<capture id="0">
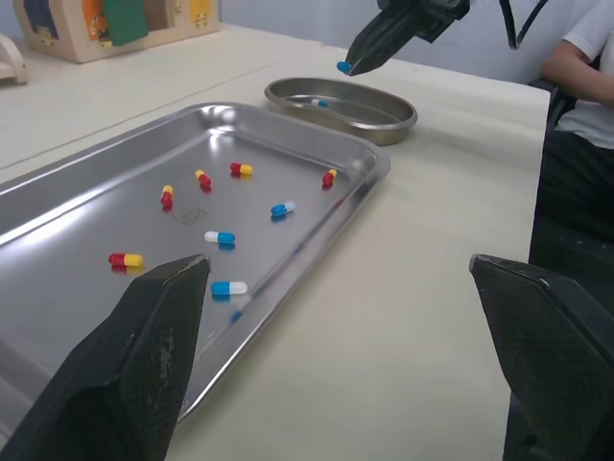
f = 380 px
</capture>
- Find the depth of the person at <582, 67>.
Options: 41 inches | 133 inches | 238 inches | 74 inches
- 41 inches
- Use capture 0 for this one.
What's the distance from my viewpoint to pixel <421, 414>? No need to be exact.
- 7 inches.
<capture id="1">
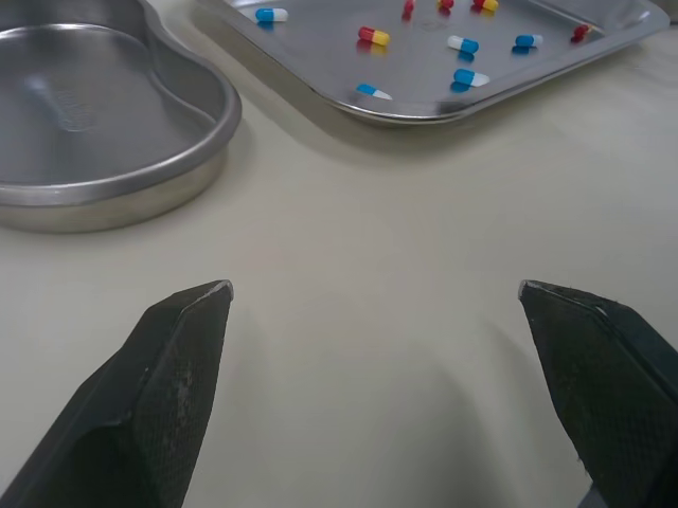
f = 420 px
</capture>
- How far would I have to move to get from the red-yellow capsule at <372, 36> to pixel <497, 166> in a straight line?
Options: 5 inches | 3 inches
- 5 inches
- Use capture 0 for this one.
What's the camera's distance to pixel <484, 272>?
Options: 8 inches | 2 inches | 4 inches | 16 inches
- 4 inches
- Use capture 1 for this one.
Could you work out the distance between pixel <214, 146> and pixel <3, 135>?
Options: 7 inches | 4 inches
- 4 inches
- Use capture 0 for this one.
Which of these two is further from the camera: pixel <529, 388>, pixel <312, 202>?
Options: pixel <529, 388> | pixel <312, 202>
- pixel <312, 202>
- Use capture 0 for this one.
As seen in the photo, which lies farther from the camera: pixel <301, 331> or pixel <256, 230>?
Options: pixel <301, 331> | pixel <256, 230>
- pixel <256, 230>
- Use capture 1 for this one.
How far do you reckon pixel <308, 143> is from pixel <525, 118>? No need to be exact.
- 5 inches.
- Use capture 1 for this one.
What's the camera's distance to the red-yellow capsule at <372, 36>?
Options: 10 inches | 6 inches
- 10 inches
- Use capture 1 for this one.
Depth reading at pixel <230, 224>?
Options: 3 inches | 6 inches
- 6 inches
